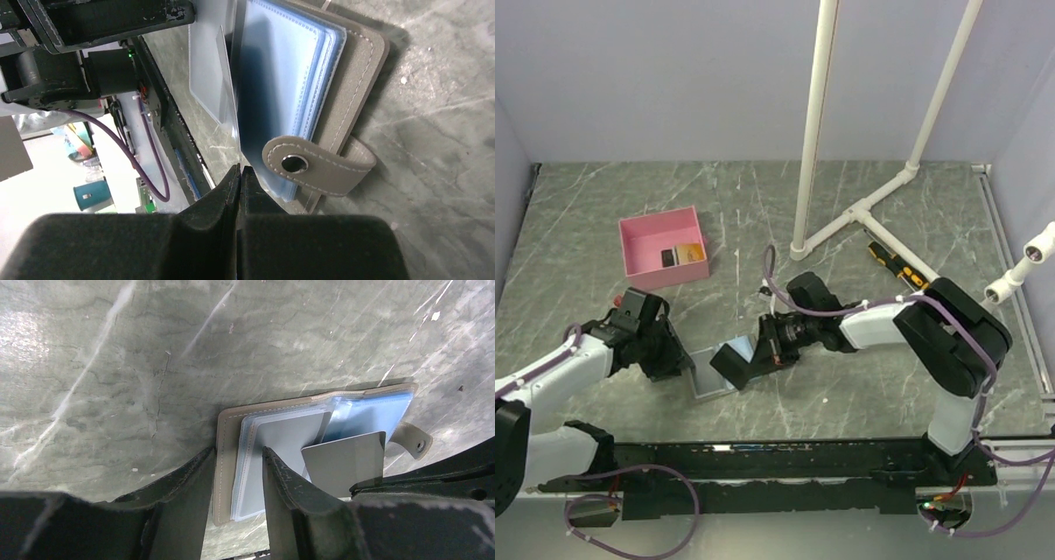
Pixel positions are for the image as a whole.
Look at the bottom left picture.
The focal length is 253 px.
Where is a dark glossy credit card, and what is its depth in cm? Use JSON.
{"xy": [344, 461], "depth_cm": 18.3}
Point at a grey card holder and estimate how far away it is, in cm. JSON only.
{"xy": [226, 449], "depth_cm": 15.0}
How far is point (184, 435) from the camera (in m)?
0.136
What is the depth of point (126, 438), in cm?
12.2
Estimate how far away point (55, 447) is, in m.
0.111
